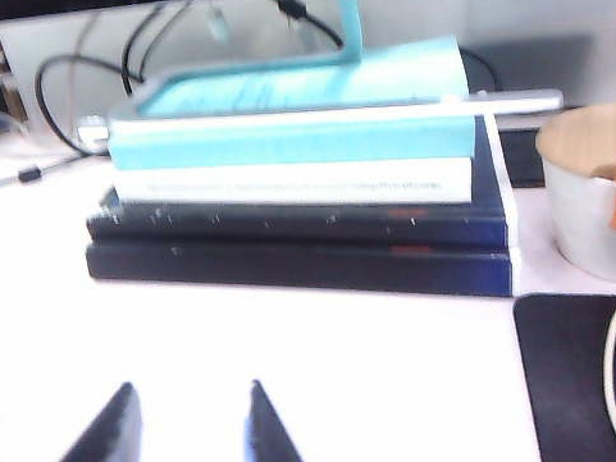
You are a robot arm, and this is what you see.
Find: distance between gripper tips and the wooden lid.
Around 333 mm
